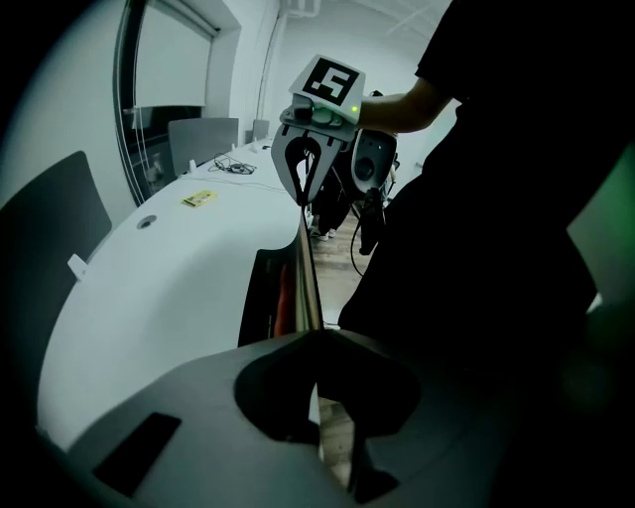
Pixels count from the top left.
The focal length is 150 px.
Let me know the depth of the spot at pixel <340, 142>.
170 millimetres.
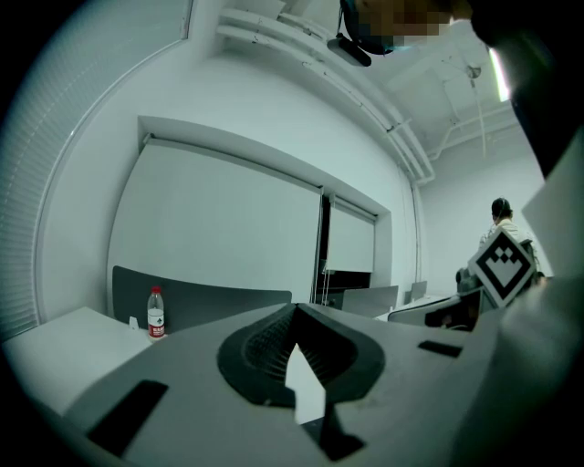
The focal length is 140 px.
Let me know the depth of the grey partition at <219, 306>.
488 millimetres.
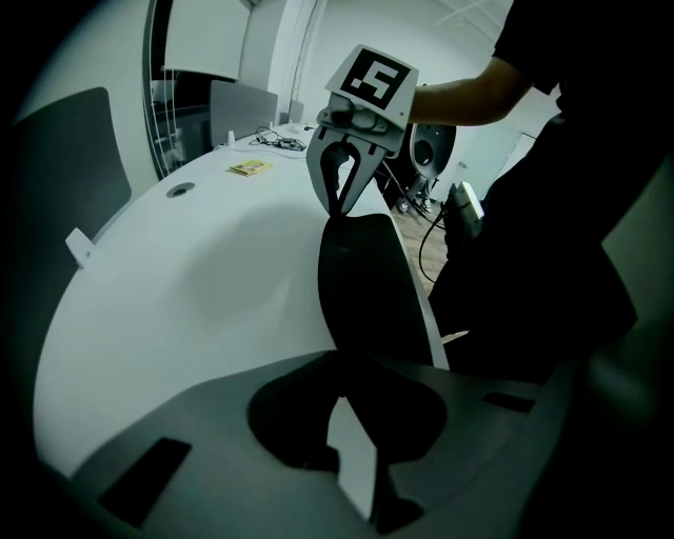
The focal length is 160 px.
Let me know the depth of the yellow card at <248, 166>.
333 millimetres.
